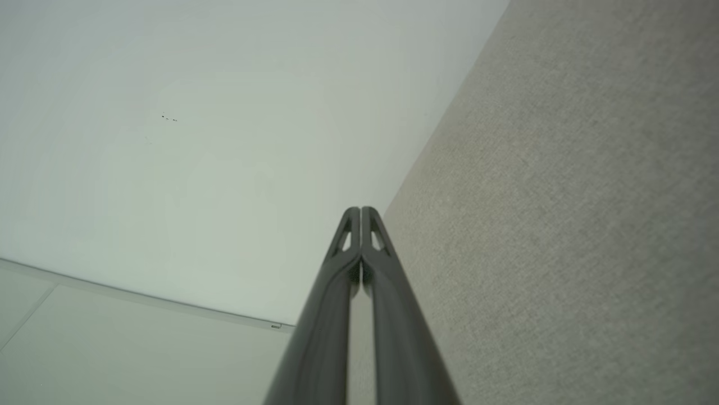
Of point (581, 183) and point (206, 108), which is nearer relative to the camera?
point (581, 183)

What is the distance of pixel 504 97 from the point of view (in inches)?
9.98

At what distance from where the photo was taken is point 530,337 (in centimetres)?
16.2

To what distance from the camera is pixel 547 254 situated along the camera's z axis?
0.549ft

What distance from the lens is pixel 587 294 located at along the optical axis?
0.462ft

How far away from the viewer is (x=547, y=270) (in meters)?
0.164

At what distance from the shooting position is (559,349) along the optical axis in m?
0.146

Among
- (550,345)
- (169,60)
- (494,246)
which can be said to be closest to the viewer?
(550,345)

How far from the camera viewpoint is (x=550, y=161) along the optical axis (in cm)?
18.4

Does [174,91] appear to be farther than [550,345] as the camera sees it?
Yes

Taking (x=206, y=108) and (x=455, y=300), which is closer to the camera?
(x=455, y=300)

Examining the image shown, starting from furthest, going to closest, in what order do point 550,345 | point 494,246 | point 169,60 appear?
1. point 169,60
2. point 494,246
3. point 550,345

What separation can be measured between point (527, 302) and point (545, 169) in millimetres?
90

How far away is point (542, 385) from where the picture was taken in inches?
5.85

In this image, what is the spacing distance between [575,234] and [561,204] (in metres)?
0.022

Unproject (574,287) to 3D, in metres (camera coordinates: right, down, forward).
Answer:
(0.120, 0.050, 0.148)

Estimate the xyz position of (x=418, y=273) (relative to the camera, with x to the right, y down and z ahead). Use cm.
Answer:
(6.7, 8.3, 29.9)

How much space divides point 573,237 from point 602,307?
4.0 cm

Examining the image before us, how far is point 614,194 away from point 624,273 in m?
0.042

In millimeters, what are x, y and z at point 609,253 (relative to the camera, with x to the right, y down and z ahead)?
(130, 29, 137)

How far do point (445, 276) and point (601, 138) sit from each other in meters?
0.158

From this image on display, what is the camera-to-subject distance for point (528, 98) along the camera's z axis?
8.72 inches

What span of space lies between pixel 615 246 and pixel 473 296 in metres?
0.104
